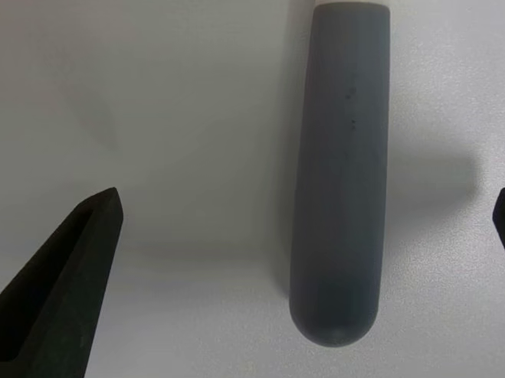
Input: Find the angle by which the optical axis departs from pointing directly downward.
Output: 14 degrees
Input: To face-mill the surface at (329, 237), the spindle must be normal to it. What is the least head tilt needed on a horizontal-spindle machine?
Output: 72 degrees
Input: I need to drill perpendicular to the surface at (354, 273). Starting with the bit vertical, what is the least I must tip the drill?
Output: 10 degrees
